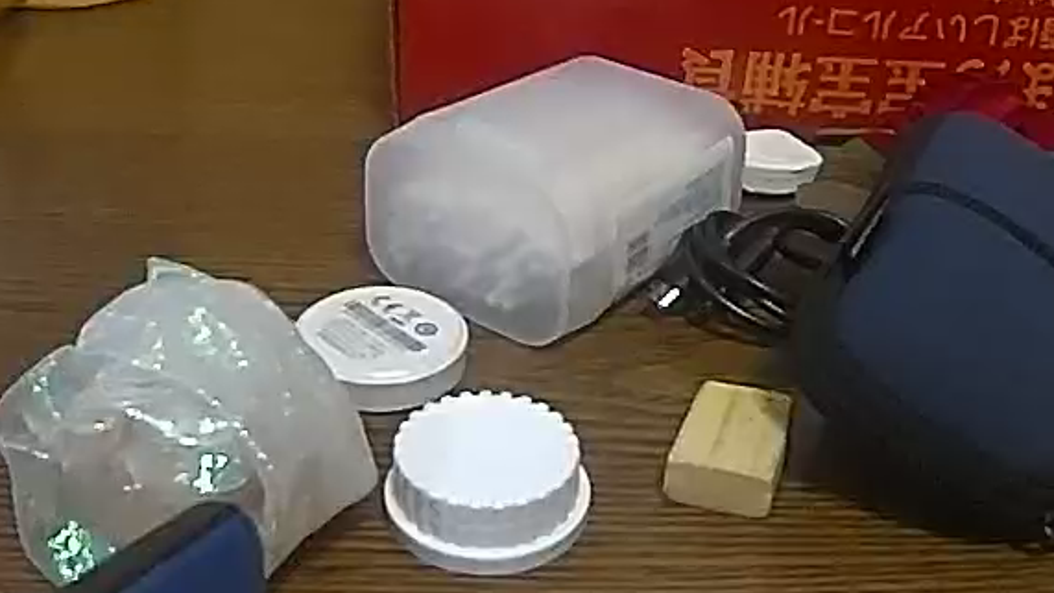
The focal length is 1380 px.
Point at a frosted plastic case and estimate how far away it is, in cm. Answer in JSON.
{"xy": [558, 189], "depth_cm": 32.1}
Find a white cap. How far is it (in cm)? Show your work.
Pixel: (484, 484)
Opposite edges: (384, 483), (591, 483)
Apparent size = 591 - 384 = 207 px
Actual size ~ 4.1 cm
Distance = focal length * actual size / apparent size = 1380 * 4.1 / 207 = 27.3 cm
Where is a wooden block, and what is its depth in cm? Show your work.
Pixel: (730, 447)
Opposite edges: (674, 438), (787, 460)
Apparent size = sqrt((787 - 674)**2 + (460 - 438)**2) = 115 px
Actual size ~ 2.4 cm
Distance = focal length * actual size / apparent size = 1380 * 2.4 / 115 = 28.8 cm
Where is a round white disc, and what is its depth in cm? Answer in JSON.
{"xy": [381, 342], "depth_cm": 30.7}
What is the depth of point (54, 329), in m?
0.32
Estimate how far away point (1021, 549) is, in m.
0.28
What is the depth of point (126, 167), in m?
0.40
